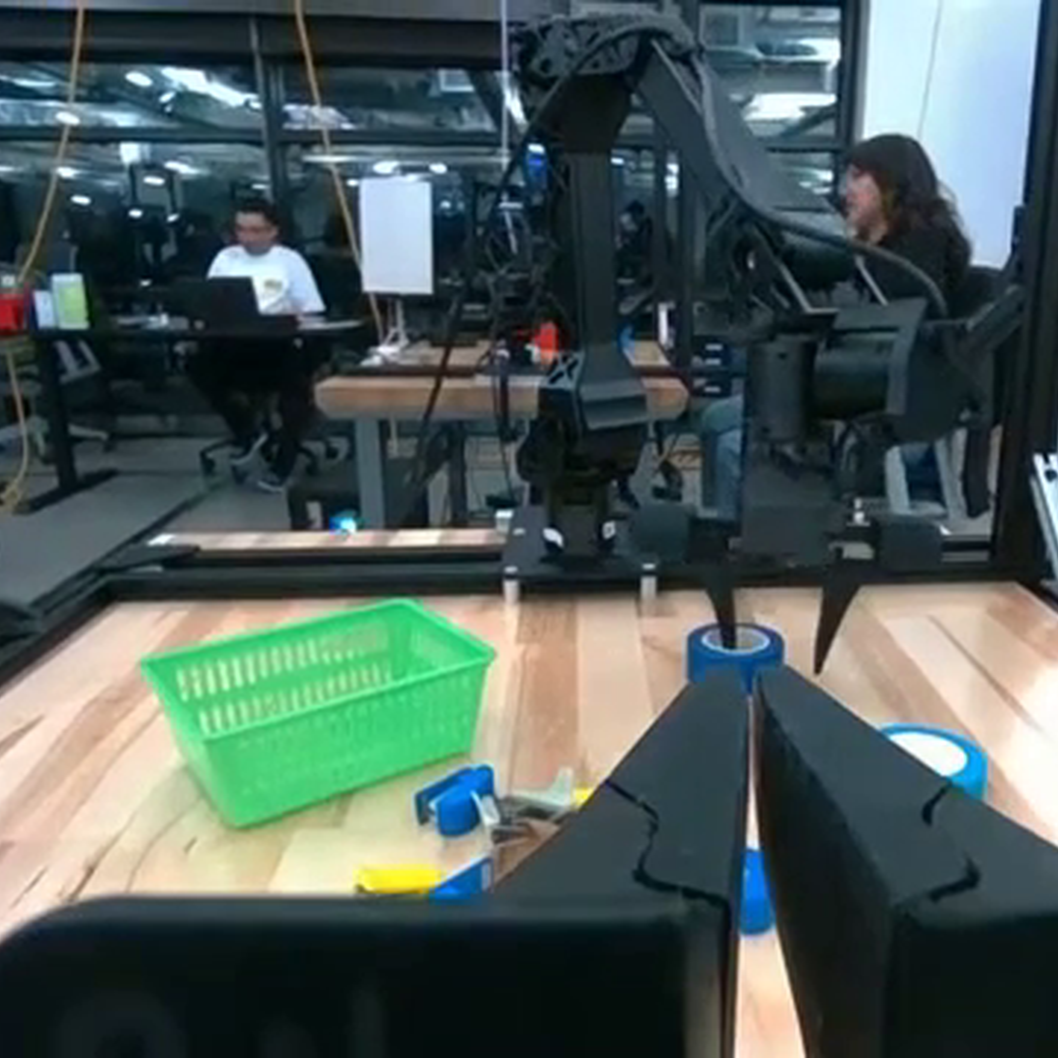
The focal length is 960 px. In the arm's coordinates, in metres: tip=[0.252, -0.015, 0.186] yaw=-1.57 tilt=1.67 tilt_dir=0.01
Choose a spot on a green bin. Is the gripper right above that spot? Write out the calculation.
Green bin: at (374, 721)
Where the gripper would land: below the picture
Offset right in the picture ≈ -0.154 m
Offset up in the picture ≈ 0.323 m
Picture right, in the arm's axes = (cos(yaw), sin(yaw)) = (cos(-1.57), sin(-1.57)) = (0.001, -1.000)
Picture up, in the arm's axes = (-sin(yaw), cos(yaw)) = (1.000, 0.001)
Move = offset right · picture right + offset up · picture up = -0.154 · (0.001, -1.000) + 0.323 · (1.000, 0.001) = (0.323, 0.154) m
Goal = tip + move = (0.252, -0.015) + (0.323, 0.154) = (0.575, 0.139) m
Distance to move = √(0.323² + 0.154²) = 0.358 m
Lined up (within 0.02 m)? 0.358 ≥ 0.02, so no
